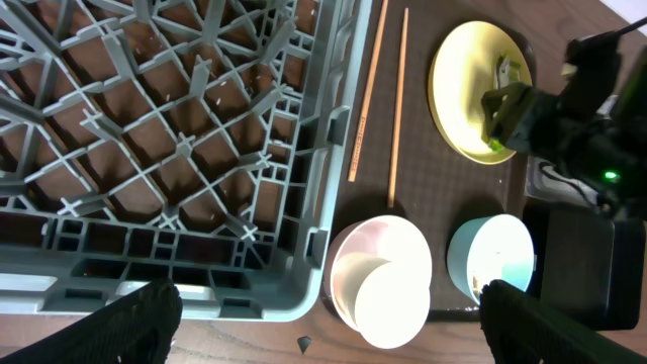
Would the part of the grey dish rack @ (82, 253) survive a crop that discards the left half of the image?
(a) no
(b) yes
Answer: a
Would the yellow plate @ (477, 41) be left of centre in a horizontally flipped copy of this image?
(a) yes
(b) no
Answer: a
